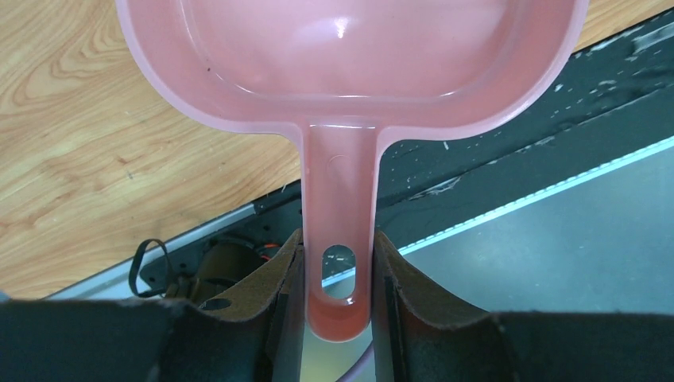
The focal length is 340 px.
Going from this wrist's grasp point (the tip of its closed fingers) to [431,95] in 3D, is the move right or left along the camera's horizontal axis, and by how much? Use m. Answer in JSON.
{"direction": "right", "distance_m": 0.033}

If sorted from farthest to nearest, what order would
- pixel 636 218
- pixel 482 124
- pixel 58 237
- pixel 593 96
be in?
pixel 636 218, pixel 58 237, pixel 593 96, pixel 482 124

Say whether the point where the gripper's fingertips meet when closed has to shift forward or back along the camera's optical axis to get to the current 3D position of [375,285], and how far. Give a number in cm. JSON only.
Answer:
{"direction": "back", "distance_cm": 3.5}

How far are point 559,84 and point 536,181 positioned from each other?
9.2 cm

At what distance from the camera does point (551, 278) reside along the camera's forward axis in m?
0.406

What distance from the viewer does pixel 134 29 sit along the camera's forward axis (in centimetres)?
10.2

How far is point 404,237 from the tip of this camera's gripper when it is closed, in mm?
221

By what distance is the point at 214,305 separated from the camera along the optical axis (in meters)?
0.069

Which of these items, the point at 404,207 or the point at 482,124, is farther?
the point at 404,207

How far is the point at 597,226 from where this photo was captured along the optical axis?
1.223 feet

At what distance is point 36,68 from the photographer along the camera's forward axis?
262 mm

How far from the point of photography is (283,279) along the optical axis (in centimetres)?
9.0

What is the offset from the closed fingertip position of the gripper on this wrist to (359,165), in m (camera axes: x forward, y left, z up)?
(-0.037, -0.007, 0.027)

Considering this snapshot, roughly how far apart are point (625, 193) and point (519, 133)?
149 millimetres

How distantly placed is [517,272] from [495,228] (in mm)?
75

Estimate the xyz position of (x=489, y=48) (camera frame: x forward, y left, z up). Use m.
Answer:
(0.116, -0.050, 0.050)

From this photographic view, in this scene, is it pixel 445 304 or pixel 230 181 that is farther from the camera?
pixel 230 181

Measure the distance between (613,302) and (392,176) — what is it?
0.353m

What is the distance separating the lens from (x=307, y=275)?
12.4cm

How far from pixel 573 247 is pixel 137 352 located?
45.3cm

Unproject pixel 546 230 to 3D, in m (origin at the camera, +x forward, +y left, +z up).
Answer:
(0.371, -0.221, -0.039)

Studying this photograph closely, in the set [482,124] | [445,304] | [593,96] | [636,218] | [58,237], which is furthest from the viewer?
[636,218]

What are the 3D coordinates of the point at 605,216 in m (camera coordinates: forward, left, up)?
(0.367, -0.283, -0.024)

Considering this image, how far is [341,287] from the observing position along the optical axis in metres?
0.389

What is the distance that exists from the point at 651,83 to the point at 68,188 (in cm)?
53.1

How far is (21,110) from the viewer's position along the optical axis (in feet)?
0.906

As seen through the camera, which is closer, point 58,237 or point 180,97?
point 180,97
